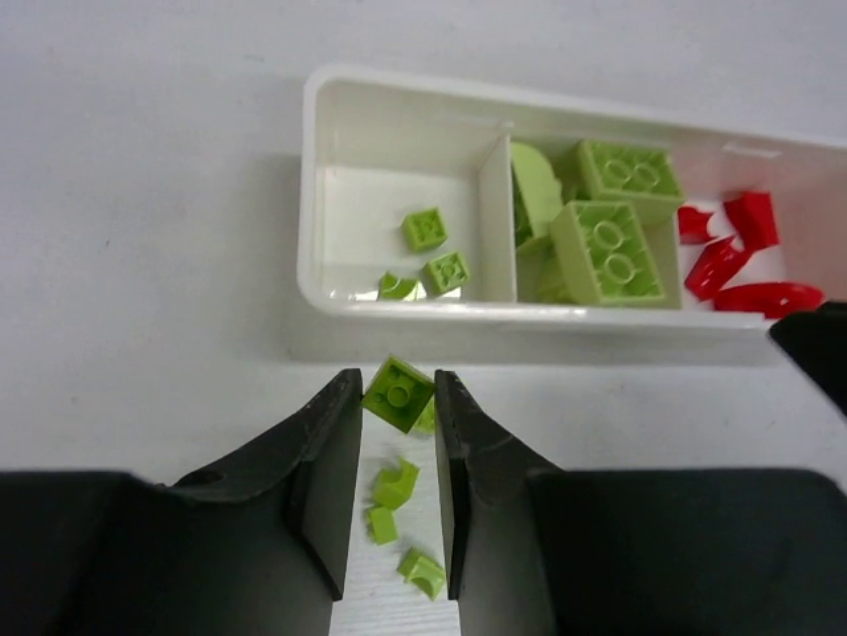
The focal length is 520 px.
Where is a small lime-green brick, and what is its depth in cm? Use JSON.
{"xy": [380, 517], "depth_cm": 22.9}
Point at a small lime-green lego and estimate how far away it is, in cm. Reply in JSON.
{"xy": [395, 482], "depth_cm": 22.8}
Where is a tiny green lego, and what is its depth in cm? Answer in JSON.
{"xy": [399, 394], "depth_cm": 15.0}
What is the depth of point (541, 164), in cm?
24.2
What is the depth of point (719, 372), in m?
0.29
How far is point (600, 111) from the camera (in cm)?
22.6
